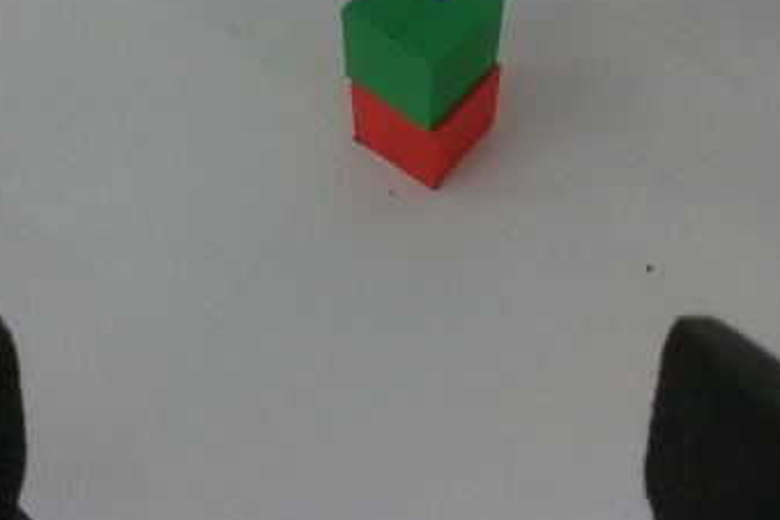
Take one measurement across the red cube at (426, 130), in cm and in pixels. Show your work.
True span ≈ 6.7 cm
Edges: (357, 140), (494, 122)
Span in the image = √((494 − 357)² + (140 − 122)²) = 138 px
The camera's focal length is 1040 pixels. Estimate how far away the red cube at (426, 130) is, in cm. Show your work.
Depth = focal length × true span / span in the image = 1040 × 6.7 / 138 = 50.5 cm
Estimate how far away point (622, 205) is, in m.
0.486
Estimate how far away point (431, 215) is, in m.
0.492
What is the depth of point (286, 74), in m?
0.543
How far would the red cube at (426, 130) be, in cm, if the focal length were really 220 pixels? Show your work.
Depth = focal length × true span / span in the image = 220 × 6.7 / 138 = 10.7 cm
